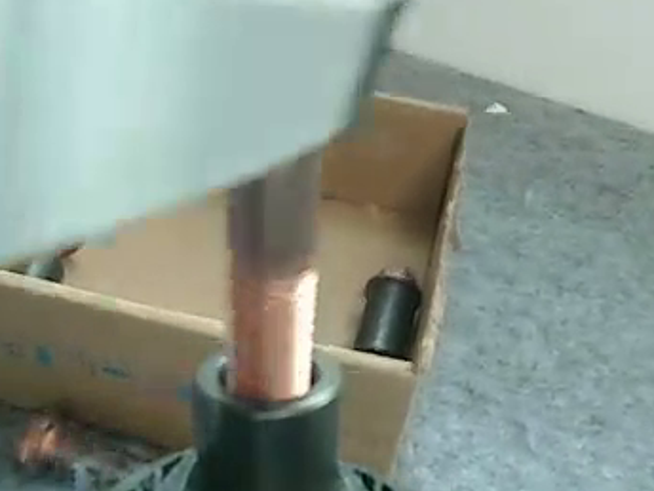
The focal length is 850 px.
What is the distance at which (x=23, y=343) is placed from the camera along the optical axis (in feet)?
0.805

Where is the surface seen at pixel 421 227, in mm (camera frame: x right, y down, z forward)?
(40, -8, 364)

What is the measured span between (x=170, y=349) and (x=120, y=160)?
17.9cm

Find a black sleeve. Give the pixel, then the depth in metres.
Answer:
[265,434], 0.094 metres

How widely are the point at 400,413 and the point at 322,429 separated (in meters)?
0.138

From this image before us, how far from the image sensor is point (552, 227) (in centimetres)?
37.8

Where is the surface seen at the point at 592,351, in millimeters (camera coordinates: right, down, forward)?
(97, 39, 313)

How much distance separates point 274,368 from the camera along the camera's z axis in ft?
0.311

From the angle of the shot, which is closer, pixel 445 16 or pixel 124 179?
pixel 124 179

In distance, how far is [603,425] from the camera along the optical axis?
0.283m

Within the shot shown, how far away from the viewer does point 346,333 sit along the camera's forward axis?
30.7cm

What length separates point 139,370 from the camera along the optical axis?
0.790 feet

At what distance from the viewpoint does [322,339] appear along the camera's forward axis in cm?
30.4

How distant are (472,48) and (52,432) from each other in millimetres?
332

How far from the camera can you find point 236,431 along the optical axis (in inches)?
3.75

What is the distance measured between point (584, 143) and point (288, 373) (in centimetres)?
37.7

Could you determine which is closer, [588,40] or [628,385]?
[628,385]

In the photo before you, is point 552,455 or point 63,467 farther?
point 552,455
